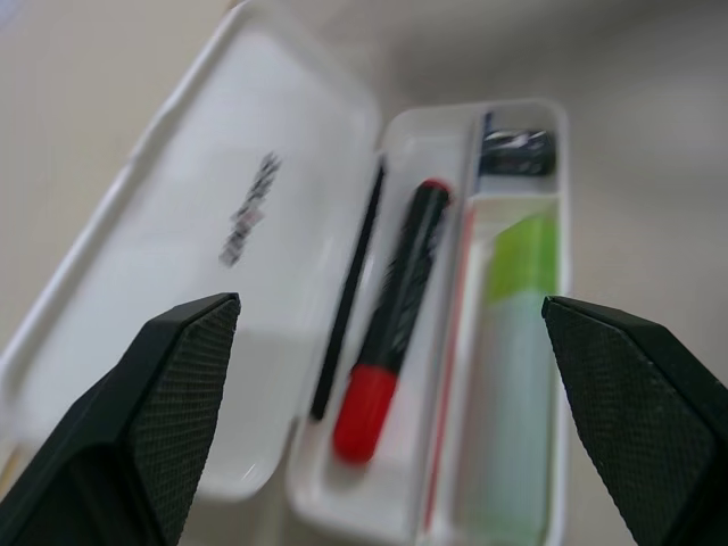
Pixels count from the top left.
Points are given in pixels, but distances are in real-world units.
Prompt: I'd like to know the distance between the spot at <178, 364> and the spot at <452, 512>. Round it.
Response: 4 inches

Prompt: Camera-to-spot at <523, 379> range? Round it.
Response: 5 inches

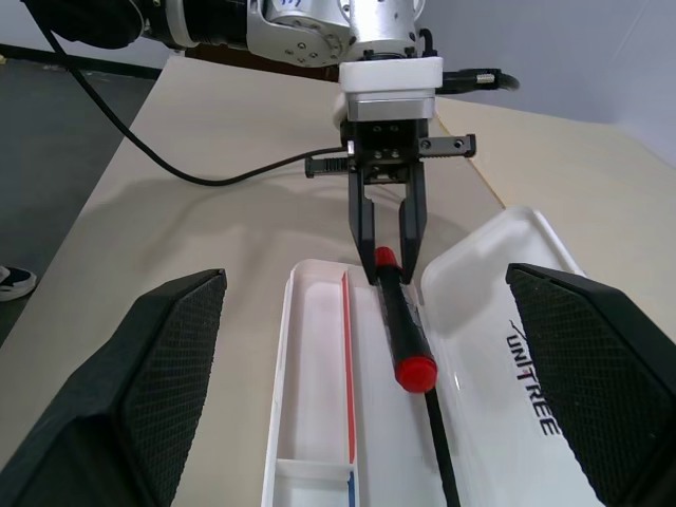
Prompt: I'd like to know the distance between the spot at <286, 204> and the spot at <141, 232>. Round it.
Response: 5 inches

Prompt: Camera-to-spot at <461, 429> range? Round it.
Response: 8 inches

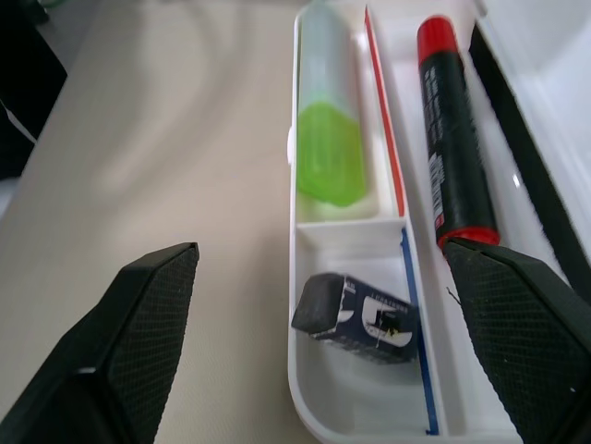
Prompt: I'd like to know the distance between the spot at <381, 190> and the spot at <289, 429>. Round it.
Response: 3 inches

Prompt: Camera-to-spot at <289, 429> range? Round it.
Response: 4 inches

